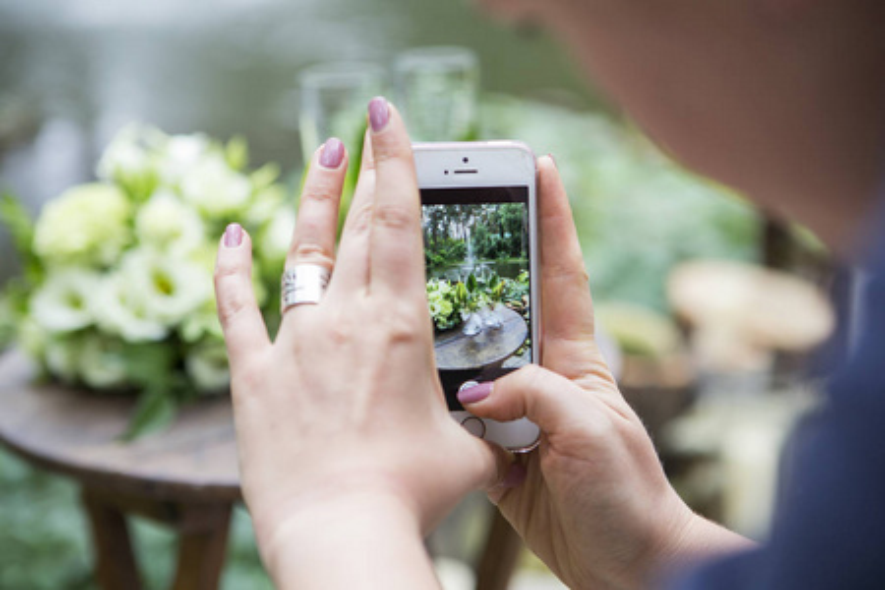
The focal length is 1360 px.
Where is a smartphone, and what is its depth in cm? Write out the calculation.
Position in the image: (480, 268)
Endpoints: (472, 142), (492, 441)
Apparent size = sqrt((492 - 472)^2 + (441 - 142)^2) = 300 px
True size: about 12.0 cm
Depth = focal length * true size / apparent size = 1360 * 12.0 / 300 = 54.4 cm
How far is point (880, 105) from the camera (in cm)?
38.2
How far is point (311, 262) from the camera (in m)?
0.474
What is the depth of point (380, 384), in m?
0.445
